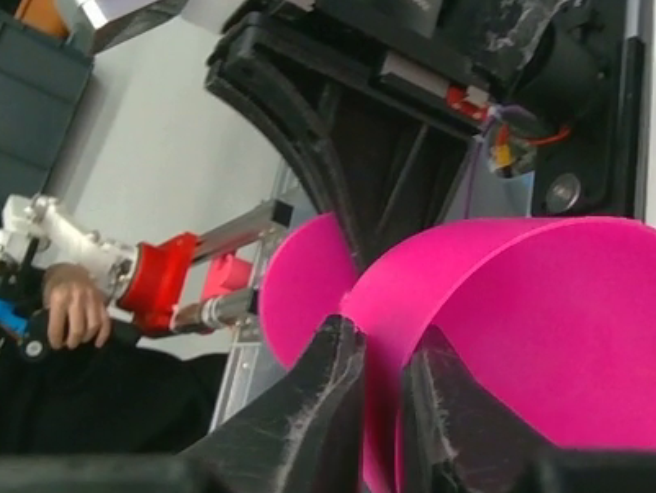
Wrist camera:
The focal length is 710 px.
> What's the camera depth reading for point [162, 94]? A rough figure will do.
2565 mm
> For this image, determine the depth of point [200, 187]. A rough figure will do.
2571 mm
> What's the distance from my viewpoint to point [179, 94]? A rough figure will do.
2593 mm
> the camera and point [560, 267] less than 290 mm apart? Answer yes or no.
yes
